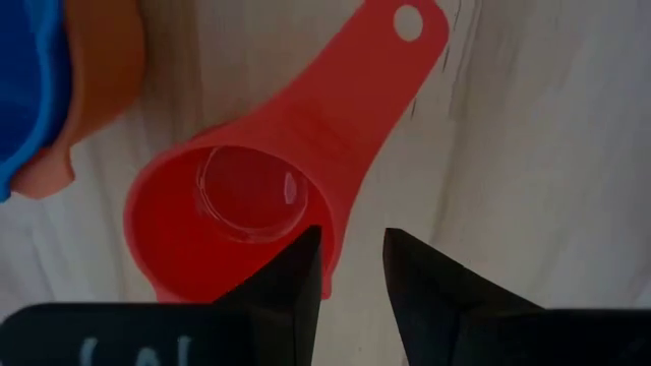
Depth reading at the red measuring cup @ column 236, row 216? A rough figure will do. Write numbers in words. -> sixteen centimetres
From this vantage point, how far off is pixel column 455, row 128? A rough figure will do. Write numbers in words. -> fifteen centimetres
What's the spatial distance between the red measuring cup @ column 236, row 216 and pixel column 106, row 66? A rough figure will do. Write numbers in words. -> eight centimetres
